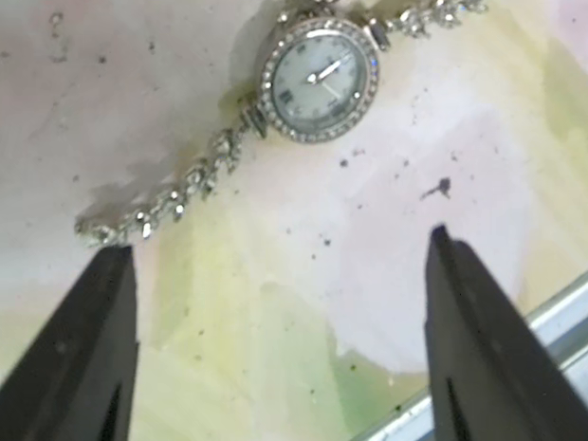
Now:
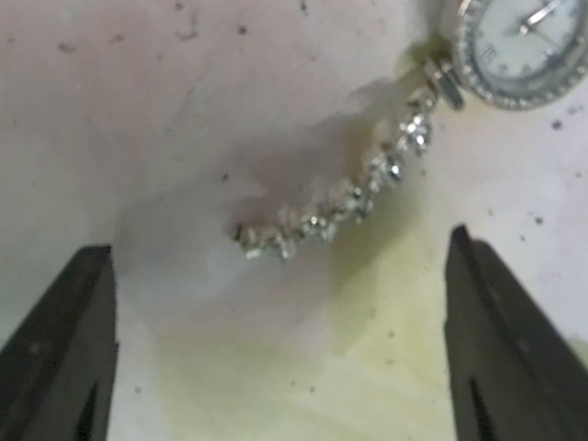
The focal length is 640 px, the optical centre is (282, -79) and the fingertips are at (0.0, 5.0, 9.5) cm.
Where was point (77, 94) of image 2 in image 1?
out of view
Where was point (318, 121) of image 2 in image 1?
[156, 139]
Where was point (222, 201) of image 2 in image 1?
[70, 198]
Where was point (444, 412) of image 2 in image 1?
[244, 410]
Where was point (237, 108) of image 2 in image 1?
[91, 122]
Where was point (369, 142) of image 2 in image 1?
[193, 161]
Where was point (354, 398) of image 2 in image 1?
[165, 390]
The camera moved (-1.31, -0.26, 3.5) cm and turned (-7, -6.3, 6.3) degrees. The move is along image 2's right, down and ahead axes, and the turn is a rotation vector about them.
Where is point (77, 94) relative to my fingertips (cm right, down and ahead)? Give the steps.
Match in image 1: out of view, so can't triangulate
Estimated depth ≈ 9.3 cm
Right of the camera = (x - centre x) × depth / focal length = (77 - 282) × 9.3 / 640 = -3.0 cm
Down from the camera = (y - centre y) × depth / focal length = (94 - (-79)) × 9.3 / 640 = 2.5 cm
From the fingertips = (right, down, depth) - fingertips = (-3.0, 2.5, 9.3) - (0.0, 5.0, 9.5) = (-3.0, -2.5, -0.2) cm
Between the fingers? no
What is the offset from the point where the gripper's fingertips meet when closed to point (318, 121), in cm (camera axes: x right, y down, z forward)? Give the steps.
Match in image 1: (156, 139)
Lens distortion: small
With the camera's turn undone = (156, 139) rotated by (7, 6.3, -6.3) degrees = (250, 61)
Parallax in x = 250 - 318 = -68 px
Pixels from centre = 250 - 282 = -32 px
Depth = (focal length × move right - pixels from centre × move ahead) / parallax = (640 × (-1.31) - (-32) × 3.5) / (-68) = (-838.4 - (-112)) / (-68) = -726.4 / (-68) = 10.7 cm
Right of the camera ≈ 0.6 cm
Down from the camera ≈ 3.1 cm
From the fingertips = (right, down, depth) - fingertips = (0.6, 3.1, 10.7) - (0.0, 5.0, 9.5) = (0.6, -1.9, 1.2) cm
Between the fingers? no
